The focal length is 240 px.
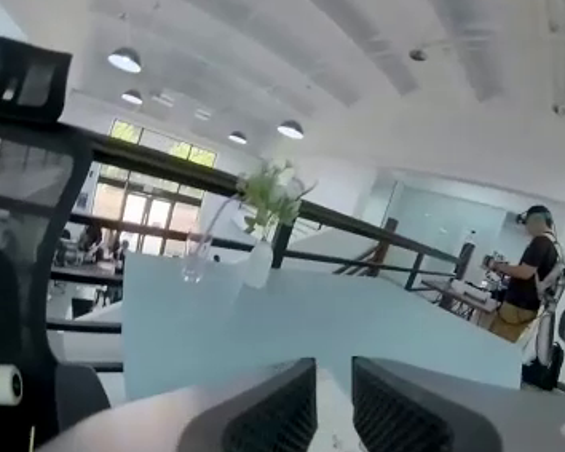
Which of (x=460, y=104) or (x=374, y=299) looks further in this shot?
(x=460, y=104)

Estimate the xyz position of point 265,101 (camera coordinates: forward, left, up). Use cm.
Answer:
(536.8, 45.5, 288.2)

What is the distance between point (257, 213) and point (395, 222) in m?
3.422

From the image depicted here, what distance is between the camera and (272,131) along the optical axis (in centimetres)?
655.4

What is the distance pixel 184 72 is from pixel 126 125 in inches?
81.91

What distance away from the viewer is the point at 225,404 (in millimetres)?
65

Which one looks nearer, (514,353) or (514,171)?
(514,353)

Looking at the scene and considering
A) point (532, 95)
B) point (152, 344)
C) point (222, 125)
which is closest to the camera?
point (152, 344)

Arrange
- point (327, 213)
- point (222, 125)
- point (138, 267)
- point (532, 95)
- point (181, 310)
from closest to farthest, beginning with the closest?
point (181, 310) → point (138, 267) → point (327, 213) → point (532, 95) → point (222, 125)

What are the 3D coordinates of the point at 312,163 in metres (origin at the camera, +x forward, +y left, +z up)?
(5.471, -0.654, 1.443)

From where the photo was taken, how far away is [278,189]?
601mm

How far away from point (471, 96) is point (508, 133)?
33.43 inches

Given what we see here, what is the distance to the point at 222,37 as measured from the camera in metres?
3.662

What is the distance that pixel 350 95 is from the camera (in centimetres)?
440.1

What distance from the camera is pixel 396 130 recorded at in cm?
380.6

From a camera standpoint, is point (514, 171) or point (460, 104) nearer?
point (514, 171)

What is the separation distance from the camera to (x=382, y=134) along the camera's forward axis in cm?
403.0

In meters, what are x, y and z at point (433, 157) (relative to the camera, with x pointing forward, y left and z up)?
(3.214, -2.291, 1.109)

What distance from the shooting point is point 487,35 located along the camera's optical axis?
1.664m

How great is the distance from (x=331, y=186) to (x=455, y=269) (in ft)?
9.709

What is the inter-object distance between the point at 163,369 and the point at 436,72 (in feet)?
13.875

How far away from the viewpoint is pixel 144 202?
609.2 centimetres

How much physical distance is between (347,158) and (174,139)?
4516 mm
